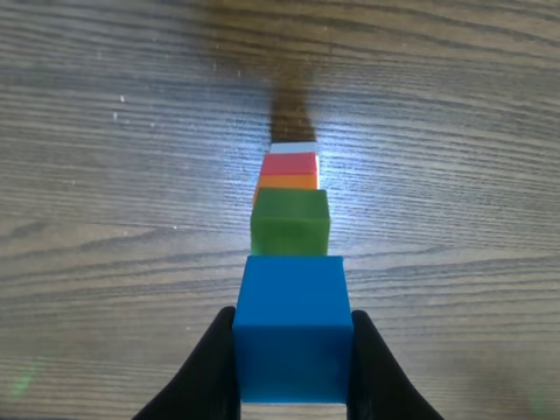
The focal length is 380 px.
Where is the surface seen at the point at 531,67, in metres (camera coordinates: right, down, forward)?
(0.132, -0.075, 0.195)

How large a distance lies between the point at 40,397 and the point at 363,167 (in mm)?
316

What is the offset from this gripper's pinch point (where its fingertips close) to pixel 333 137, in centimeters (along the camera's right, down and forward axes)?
(2.5, -7.2, 11.5)

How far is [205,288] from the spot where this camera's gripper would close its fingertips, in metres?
0.174

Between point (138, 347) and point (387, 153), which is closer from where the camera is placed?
point (387, 153)

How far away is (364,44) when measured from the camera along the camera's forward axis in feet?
0.633

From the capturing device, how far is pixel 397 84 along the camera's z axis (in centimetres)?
20.0

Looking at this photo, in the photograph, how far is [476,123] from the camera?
207 mm

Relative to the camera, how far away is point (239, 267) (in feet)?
0.831

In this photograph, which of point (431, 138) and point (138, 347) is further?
point (138, 347)

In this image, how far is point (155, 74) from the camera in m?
0.204

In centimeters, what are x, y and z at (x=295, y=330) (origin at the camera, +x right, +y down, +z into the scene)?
(0.3, 2.6, 8.1)

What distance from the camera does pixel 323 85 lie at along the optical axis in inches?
7.97

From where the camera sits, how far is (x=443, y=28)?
0.188 meters

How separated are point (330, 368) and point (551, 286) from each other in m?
0.243

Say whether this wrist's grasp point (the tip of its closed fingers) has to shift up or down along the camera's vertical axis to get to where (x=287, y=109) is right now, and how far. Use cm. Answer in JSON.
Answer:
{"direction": "up", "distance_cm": 8.6}

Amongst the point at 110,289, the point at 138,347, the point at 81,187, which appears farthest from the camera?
the point at 138,347

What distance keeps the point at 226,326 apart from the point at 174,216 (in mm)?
166

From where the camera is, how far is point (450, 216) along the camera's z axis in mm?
232

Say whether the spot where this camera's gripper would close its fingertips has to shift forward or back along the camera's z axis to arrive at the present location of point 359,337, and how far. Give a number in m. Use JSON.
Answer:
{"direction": "back", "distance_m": 0.020}

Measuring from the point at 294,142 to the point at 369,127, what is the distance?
4.2 cm

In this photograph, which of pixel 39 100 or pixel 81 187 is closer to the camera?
pixel 39 100

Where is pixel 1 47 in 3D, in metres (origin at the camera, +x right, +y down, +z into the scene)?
(-0.143, -0.084, 0.202)

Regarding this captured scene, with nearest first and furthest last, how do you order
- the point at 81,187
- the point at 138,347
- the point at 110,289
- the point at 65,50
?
the point at 65,50
the point at 81,187
the point at 110,289
the point at 138,347

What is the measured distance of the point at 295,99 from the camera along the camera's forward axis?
0.206m

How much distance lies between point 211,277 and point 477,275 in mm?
179

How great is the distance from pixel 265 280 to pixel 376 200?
151 mm
